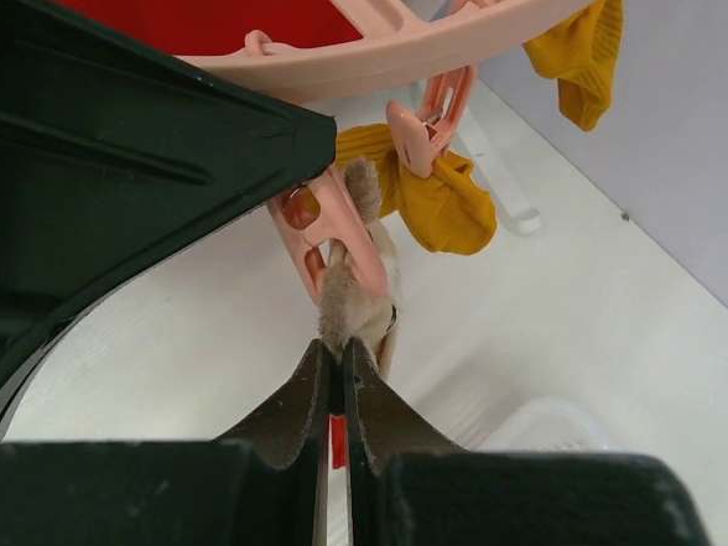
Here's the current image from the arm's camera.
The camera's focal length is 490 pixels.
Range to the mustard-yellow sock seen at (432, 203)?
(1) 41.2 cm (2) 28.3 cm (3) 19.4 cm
(3)
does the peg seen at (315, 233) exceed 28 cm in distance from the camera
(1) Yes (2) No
(2)
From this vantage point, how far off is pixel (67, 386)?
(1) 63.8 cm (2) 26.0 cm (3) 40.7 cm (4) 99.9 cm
(3)
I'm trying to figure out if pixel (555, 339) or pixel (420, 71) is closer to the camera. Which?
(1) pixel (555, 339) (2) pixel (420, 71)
(2)
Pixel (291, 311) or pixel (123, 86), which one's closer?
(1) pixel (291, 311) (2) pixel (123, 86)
(2)
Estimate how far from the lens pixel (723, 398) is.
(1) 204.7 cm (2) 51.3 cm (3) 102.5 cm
(2)
